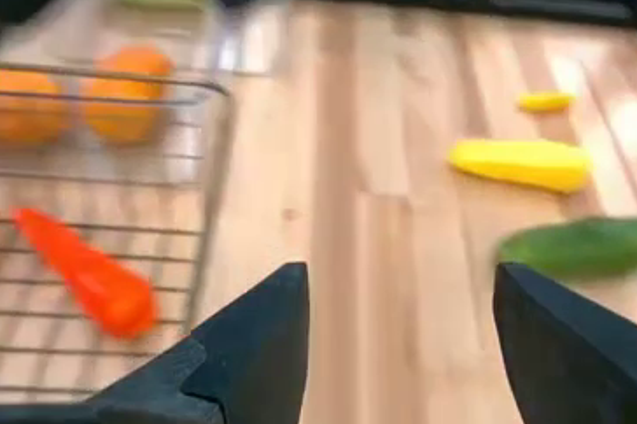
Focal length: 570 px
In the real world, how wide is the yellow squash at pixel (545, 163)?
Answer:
3.9 centimetres
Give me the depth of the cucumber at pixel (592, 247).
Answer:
43.6 centimetres
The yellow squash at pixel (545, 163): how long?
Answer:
11.6 centimetres
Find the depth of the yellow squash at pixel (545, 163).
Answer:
49.3 centimetres
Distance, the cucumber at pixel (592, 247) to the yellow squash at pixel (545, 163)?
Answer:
9.0 centimetres
